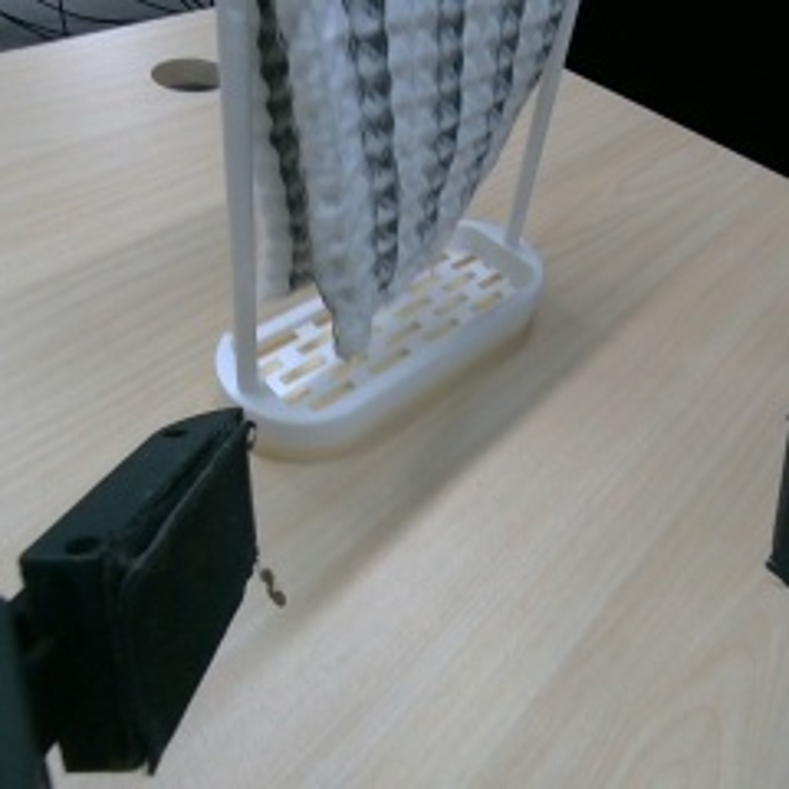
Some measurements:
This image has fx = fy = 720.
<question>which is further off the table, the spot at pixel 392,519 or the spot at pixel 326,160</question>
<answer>the spot at pixel 326,160</answer>
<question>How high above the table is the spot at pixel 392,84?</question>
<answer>5.7 inches</answer>
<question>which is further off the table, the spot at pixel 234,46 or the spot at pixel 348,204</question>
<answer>the spot at pixel 234,46</answer>
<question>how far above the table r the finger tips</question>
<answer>5.6 inches</answer>
